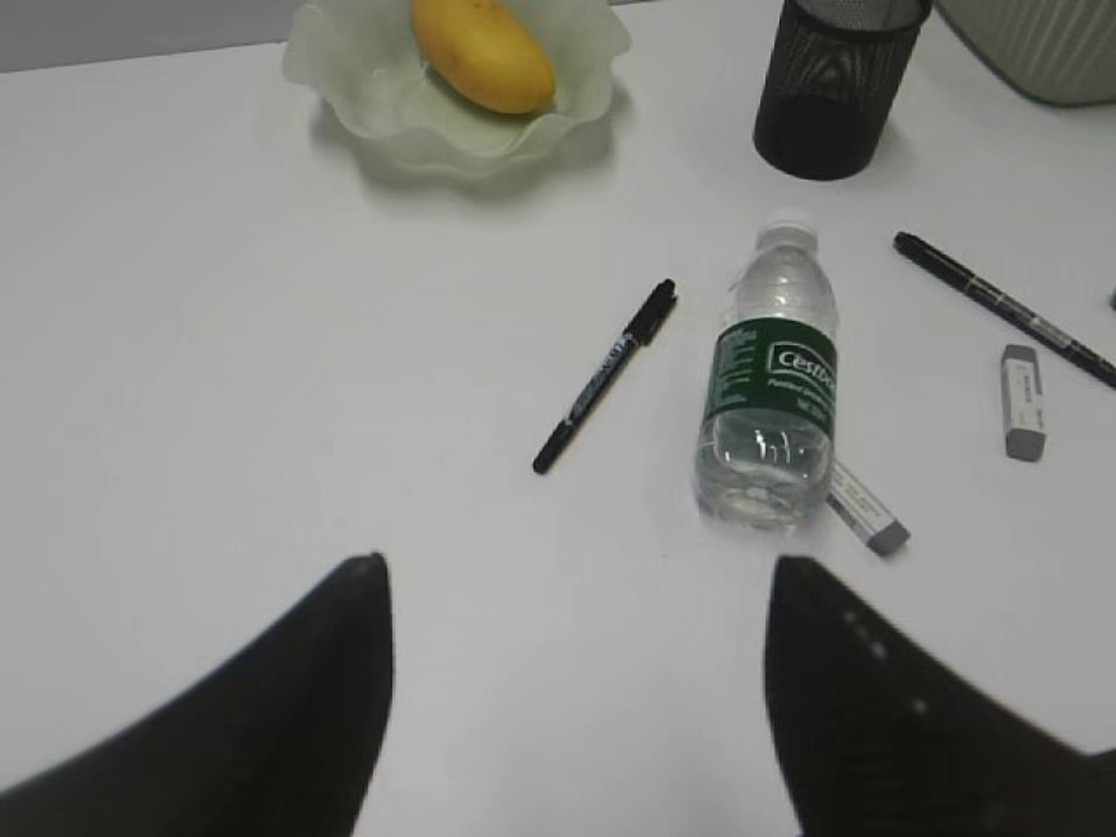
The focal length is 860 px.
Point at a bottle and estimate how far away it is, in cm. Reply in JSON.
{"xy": [764, 443], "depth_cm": 36.7}
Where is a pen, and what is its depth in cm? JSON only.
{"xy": [649, 318], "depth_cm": 46.5}
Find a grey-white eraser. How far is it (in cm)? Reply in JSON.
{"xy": [1020, 384], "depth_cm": 44.0}
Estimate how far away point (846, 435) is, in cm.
43.1
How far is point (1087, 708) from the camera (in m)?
0.35
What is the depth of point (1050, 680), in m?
0.36
